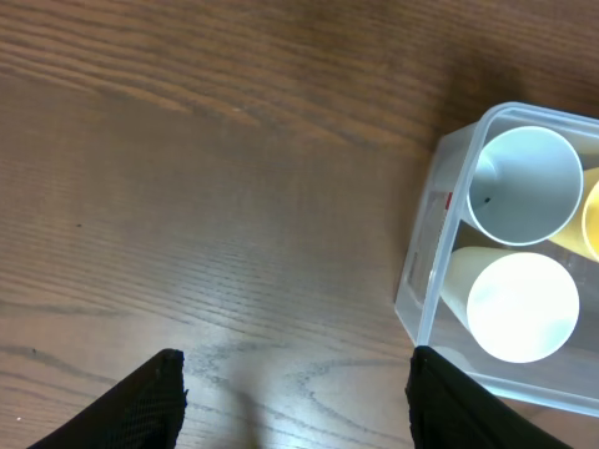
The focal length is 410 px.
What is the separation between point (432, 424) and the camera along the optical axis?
0.082 m

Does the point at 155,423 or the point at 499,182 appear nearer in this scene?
the point at 155,423

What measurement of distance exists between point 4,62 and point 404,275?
1.238 ft

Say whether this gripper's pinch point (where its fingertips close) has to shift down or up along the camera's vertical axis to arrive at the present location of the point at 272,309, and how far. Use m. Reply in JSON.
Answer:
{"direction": "down", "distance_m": 0.042}

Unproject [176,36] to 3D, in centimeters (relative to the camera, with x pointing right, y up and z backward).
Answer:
(-10.1, 15.4, -32.7)

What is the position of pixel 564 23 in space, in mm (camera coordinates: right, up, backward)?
(222, 169, -343)

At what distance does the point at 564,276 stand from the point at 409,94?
181 mm

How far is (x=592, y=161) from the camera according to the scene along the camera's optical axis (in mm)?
294

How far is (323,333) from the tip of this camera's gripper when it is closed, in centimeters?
27.9

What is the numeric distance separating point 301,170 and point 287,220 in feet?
0.145

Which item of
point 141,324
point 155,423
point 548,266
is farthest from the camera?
point 141,324

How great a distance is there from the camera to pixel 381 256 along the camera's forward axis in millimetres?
359

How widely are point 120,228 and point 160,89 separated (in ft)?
0.403

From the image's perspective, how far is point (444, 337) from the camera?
370 millimetres

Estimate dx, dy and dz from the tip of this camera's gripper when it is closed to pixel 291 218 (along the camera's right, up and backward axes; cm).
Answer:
(-0.3, 3.9, -25.6)

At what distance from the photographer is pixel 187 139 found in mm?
338

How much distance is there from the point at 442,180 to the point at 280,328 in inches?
7.31

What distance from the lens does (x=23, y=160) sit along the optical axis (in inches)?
13.08

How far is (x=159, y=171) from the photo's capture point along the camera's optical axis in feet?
1.114

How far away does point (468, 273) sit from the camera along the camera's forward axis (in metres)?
0.285

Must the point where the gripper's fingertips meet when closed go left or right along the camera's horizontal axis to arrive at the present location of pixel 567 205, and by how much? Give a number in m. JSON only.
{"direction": "right", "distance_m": 0.180}

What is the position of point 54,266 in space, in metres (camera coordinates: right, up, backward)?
(-0.214, -0.036, -0.345)

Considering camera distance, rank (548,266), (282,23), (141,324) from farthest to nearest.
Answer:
(141,324)
(282,23)
(548,266)

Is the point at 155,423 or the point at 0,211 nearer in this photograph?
the point at 155,423

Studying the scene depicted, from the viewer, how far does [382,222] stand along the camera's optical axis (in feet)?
1.167

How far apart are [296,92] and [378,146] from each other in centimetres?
8.3

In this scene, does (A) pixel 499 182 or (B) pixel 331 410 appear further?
(B) pixel 331 410
